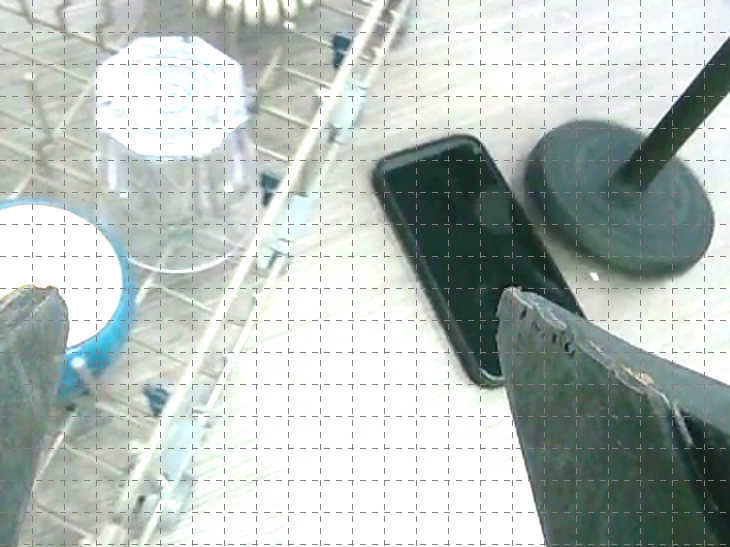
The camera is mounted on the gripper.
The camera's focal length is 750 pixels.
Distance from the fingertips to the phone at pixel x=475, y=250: 29.8 cm.
